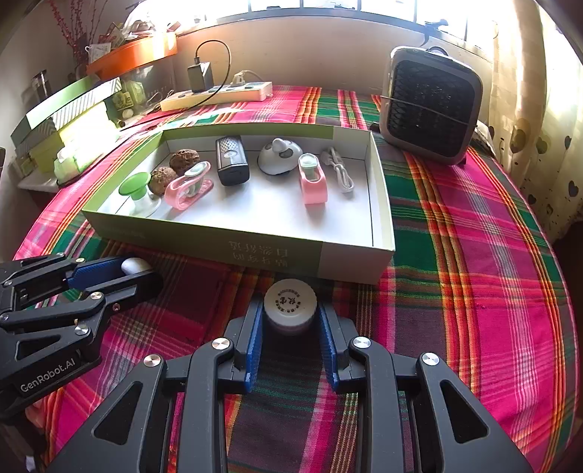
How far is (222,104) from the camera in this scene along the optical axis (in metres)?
0.382

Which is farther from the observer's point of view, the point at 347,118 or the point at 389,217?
the point at 347,118

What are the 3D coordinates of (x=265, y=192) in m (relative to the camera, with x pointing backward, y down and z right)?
(-0.191, -0.037, -0.022)

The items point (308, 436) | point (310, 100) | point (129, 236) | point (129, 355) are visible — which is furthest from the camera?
point (310, 100)

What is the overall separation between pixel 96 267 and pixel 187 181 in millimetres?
100

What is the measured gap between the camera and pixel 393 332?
0.115 meters

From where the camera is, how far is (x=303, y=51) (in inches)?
17.24

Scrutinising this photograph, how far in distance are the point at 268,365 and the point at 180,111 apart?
0.487 metres

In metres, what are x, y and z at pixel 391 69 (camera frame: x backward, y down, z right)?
(-0.187, -0.186, 0.111)

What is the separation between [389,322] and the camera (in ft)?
0.390

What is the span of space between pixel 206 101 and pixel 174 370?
480 mm

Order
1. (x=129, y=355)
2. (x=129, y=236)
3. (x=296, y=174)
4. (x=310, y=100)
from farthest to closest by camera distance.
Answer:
1. (x=310, y=100)
2. (x=296, y=174)
3. (x=129, y=236)
4. (x=129, y=355)

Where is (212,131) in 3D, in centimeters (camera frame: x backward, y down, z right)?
(-22.5, -11.6, -8.6)

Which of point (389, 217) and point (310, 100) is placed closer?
point (389, 217)

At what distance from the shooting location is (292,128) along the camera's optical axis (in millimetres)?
212

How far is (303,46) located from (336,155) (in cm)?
45.8

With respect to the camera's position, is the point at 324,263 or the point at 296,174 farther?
the point at 296,174

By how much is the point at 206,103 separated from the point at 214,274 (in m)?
0.412

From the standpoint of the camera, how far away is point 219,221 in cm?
17.1

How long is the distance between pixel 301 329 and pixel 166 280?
0.322 ft

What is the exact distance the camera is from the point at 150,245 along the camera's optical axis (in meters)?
0.149

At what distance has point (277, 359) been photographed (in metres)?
0.108

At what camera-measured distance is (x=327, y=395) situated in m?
0.095
